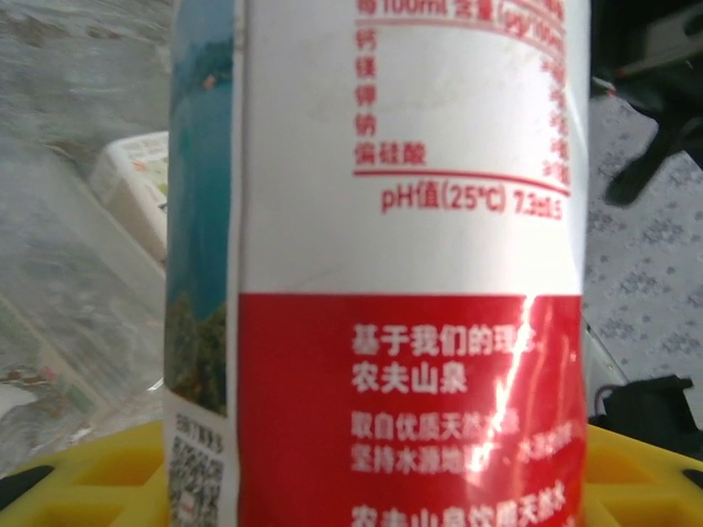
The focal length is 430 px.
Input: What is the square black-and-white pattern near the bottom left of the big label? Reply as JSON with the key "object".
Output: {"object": "QR code"}
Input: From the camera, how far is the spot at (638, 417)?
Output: It's 377mm away.
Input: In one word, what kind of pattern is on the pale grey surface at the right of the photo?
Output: floral
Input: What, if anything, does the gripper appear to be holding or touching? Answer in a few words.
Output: a labelled water bottle
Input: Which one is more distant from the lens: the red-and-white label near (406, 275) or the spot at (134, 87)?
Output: That's the spot at (134, 87).
